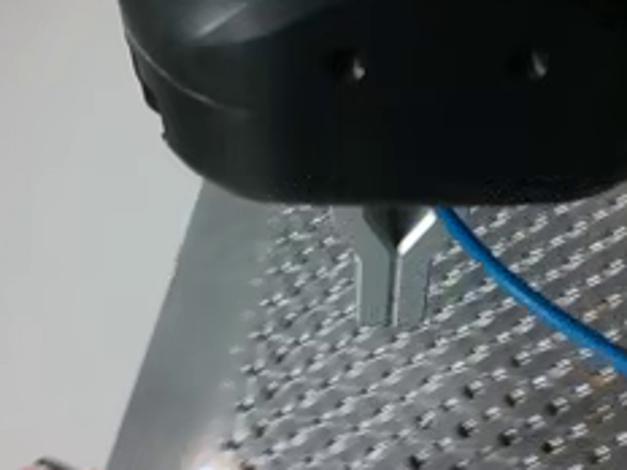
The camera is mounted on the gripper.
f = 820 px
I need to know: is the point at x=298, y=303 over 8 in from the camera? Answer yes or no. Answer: Yes.
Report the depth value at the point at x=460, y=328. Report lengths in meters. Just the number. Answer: 0.417
